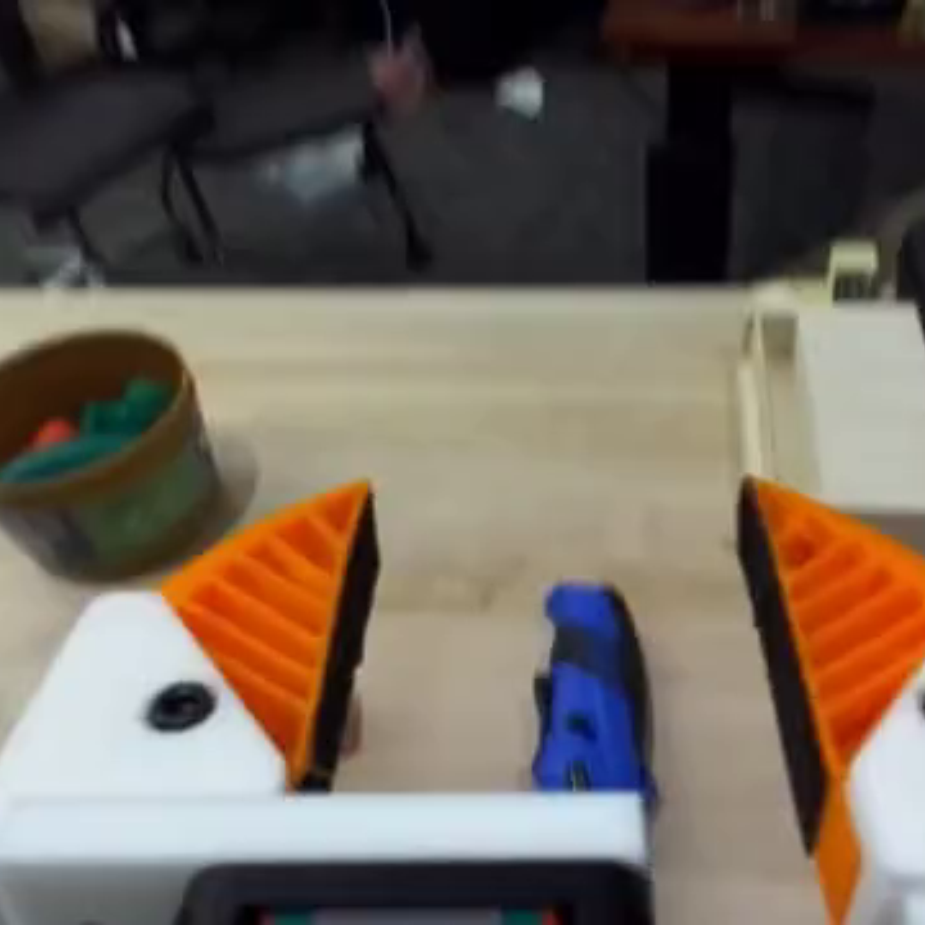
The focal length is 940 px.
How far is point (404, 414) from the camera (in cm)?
65.4
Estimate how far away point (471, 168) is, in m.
2.706
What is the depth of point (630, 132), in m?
2.789
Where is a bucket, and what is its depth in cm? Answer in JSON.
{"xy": [106, 517], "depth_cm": 51.8}
